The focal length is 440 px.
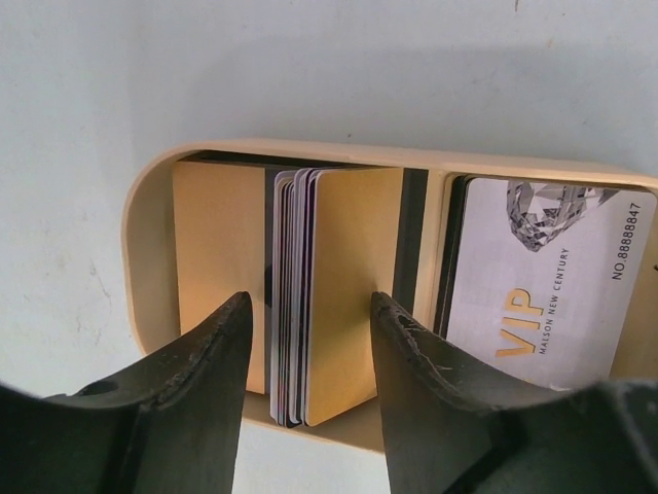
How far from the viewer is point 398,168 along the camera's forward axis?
0.15 metres

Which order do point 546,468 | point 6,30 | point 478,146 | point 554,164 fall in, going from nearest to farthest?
point 546,468
point 554,164
point 478,146
point 6,30

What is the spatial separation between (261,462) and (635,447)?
0.23 meters

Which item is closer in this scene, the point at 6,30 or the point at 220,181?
the point at 220,181

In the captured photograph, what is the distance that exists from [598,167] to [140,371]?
0.444 feet

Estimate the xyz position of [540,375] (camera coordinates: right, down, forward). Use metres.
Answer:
(0.075, 0.045, 0.158)

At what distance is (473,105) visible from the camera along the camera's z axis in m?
0.15

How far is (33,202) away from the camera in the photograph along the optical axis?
0.22m

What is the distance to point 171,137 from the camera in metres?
0.19

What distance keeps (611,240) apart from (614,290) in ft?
0.06

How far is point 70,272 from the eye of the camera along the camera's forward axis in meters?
0.23

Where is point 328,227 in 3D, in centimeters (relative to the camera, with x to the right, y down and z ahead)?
(0.0, -0.6, 13.4)

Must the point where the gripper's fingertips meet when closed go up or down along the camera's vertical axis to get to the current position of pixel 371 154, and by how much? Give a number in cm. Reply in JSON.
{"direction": "up", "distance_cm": 4.7}

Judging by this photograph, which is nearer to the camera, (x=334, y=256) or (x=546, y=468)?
(x=546, y=468)

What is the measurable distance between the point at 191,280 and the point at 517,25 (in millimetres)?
140

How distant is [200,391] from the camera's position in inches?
3.23

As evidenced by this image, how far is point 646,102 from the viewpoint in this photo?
0.14 m

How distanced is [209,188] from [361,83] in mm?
66

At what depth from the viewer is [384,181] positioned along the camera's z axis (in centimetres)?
14.4

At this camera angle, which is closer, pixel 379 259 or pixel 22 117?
pixel 379 259

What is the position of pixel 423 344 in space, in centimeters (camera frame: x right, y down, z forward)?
(2.1, 2.1, 9.8)

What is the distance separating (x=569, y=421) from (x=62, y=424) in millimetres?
48

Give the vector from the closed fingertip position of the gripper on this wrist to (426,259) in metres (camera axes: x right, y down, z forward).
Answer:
(0.041, -0.014, 0.010)

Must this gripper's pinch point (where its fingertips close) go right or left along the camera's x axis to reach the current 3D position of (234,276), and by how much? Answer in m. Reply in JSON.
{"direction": "left", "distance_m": 0.027}

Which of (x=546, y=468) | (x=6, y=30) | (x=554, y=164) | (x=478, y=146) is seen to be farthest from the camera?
(x=6, y=30)

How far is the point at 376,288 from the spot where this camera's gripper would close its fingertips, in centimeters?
2.4

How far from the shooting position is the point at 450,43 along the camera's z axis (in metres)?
0.15
